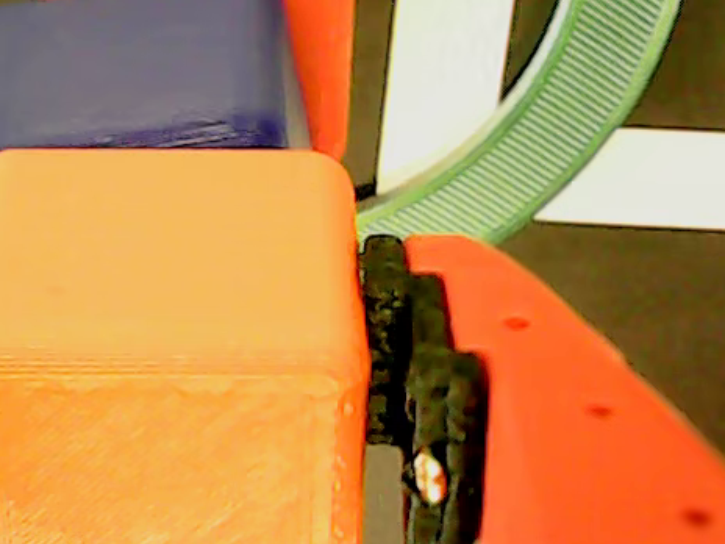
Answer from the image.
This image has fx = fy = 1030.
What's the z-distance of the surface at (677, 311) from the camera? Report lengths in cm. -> Roughly 12.7 centimeters.
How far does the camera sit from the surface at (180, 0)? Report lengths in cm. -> Around 9.2 centimeters.
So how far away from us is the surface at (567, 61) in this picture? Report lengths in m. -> It's roughly 0.114 meters from the lens.
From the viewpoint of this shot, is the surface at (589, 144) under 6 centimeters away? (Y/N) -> N.
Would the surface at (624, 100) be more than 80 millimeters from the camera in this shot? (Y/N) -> Y.
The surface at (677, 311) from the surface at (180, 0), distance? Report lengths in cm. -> Close to 7.2 centimeters.
